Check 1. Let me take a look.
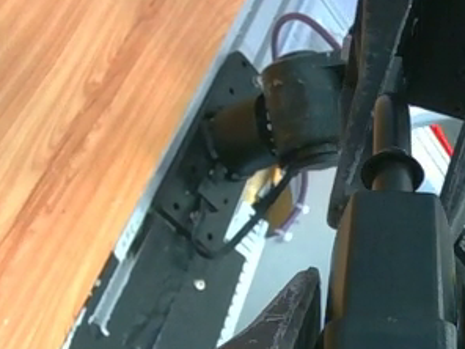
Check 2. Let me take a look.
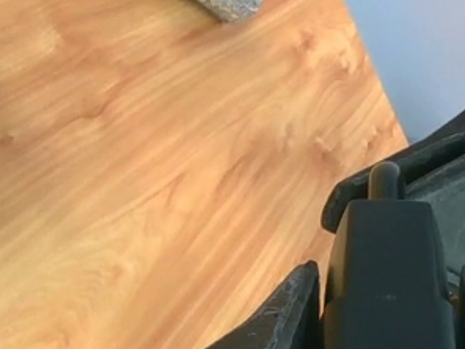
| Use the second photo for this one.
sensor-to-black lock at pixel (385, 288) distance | 10.6 centimeters |
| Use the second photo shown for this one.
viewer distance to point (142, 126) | 44.2 centimeters |
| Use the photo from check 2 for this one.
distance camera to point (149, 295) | 41.5 centimeters |
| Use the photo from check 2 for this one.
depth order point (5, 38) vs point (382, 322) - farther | point (5, 38) |
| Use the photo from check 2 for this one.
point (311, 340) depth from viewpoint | 12.0 centimeters |
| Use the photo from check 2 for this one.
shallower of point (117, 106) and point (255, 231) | point (117, 106) |
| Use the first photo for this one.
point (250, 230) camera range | 62.4 centimeters |
